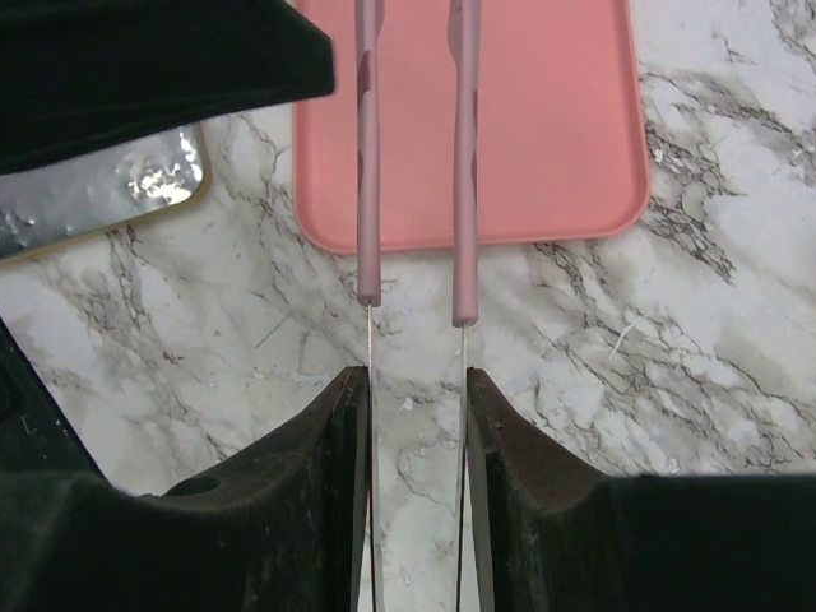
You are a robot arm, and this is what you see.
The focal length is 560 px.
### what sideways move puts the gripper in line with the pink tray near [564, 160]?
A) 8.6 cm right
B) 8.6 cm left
A) 8.6 cm right

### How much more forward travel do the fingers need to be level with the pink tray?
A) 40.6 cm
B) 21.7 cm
B) 21.7 cm

